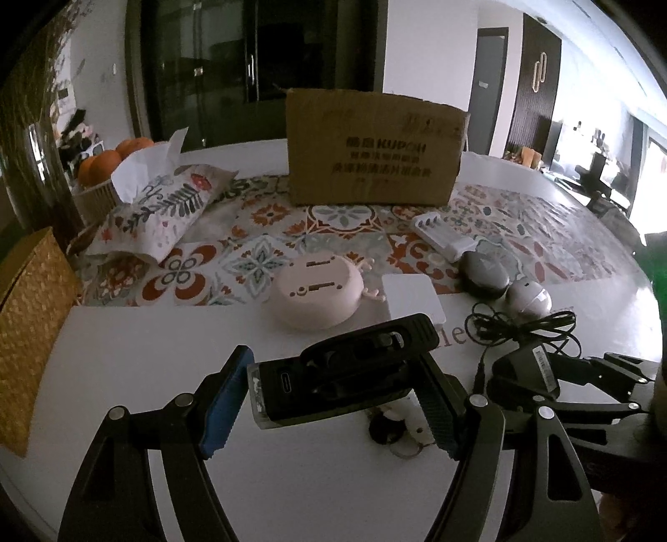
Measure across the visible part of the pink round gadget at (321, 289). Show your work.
Physical size ~ 7.0 cm
Opposite edges: (270, 304), (361, 278)
Size in the image = sqrt((361 - 270)**2 + (304 - 278)**2) = 95 px
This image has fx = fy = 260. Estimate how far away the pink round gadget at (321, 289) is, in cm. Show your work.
Depth = focal length * physical size / size in the image = 260 * 7.0 / 95 = 19.2 cm
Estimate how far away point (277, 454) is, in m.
0.129
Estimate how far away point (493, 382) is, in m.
0.132
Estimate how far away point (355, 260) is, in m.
0.254
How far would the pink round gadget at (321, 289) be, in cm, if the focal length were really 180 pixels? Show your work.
Depth = focal length * physical size / size in the image = 180 * 7.0 / 95 = 13.3 cm
